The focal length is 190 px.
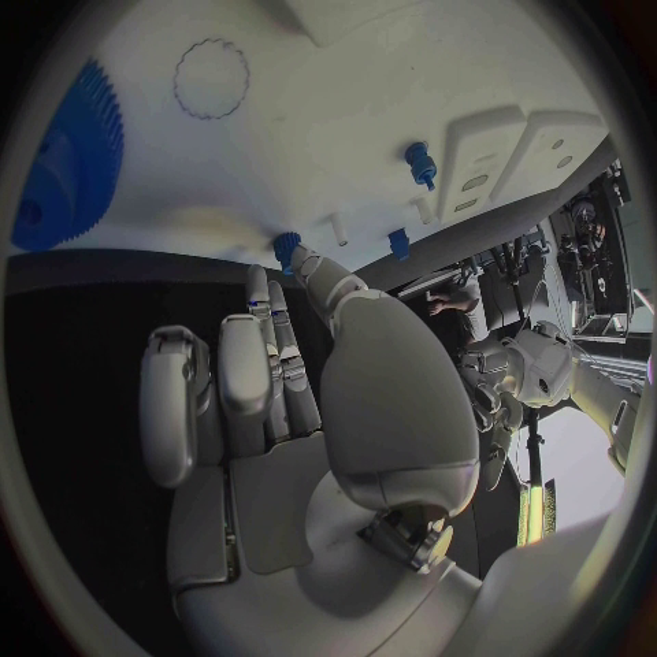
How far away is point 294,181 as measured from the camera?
0.082m

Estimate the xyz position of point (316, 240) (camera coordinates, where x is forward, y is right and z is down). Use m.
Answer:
(0.148, -0.006, -0.059)

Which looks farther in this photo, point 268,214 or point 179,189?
point 268,214

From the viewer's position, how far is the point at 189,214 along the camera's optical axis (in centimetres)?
7.1

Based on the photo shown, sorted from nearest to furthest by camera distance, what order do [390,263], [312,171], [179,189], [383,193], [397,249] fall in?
[179,189]
[312,171]
[383,193]
[397,249]
[390,263]

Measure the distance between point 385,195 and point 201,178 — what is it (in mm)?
112

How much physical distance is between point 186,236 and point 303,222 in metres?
0.075

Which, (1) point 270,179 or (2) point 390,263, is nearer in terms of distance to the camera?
(1) point 270,179

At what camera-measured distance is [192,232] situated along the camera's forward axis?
0.271ft

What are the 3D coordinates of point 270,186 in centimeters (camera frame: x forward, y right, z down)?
(7.9, -2.7, -5.7)

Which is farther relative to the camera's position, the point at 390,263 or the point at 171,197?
the point at 390,263

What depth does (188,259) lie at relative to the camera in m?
0.106

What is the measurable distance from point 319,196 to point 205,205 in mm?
63

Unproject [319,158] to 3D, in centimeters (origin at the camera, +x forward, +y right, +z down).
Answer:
(7.2, -0.2, -6.4)

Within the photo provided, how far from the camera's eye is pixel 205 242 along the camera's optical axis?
0.096m

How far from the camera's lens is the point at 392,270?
33.9 cm

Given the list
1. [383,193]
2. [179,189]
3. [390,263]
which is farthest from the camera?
[390,263]

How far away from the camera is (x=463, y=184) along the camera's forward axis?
0.319ft

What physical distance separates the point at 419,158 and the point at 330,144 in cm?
4.8

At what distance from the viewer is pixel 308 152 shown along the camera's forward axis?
6.8 centimetres

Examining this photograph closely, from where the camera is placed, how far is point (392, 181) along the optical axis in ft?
0.328

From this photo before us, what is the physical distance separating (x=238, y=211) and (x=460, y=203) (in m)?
0.178
